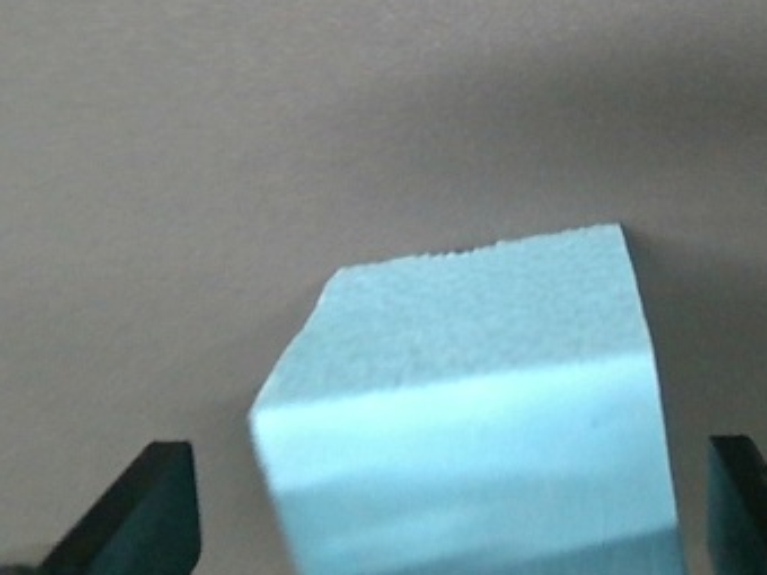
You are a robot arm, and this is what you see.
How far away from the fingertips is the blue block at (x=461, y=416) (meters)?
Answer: Approximately 0.056 m.
